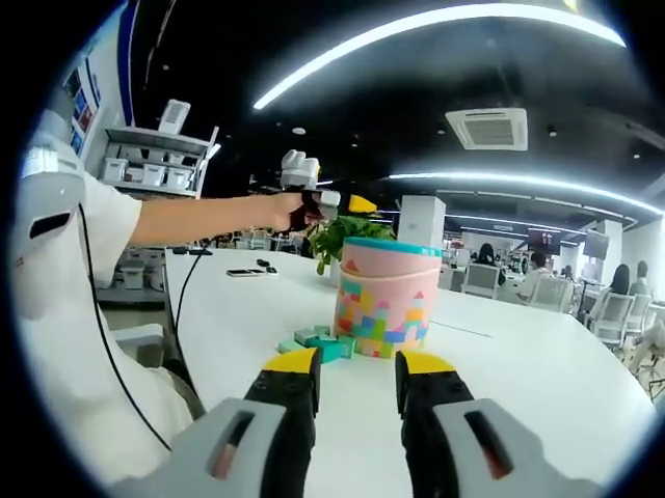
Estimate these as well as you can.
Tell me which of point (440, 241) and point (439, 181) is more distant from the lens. I think point (440, 241).
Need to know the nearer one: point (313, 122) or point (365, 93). Point (365, 93) is closer to the camera.
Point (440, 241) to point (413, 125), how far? They're about 347 cm apart.
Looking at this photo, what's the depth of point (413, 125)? 257 cm.
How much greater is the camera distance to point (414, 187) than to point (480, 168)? 188 cm.
